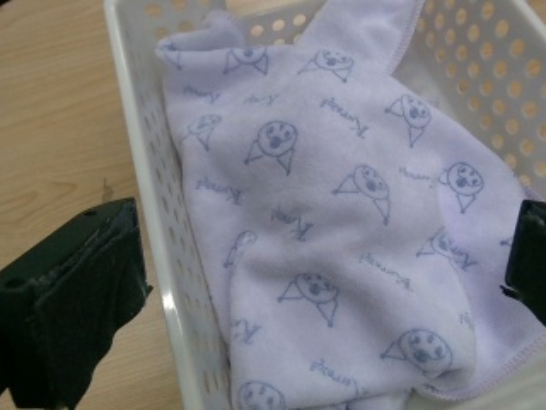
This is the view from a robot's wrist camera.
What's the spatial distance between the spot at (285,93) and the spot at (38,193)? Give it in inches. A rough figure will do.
7
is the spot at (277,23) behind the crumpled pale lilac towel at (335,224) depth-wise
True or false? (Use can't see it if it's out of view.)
true
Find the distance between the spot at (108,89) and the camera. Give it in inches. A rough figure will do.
11
